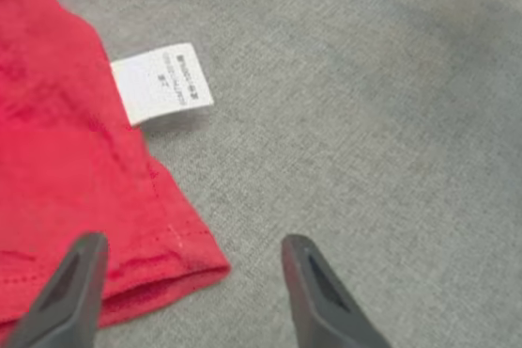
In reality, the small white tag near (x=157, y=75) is 3 centimeters wide.
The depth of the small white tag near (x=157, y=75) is 16 centimeters.
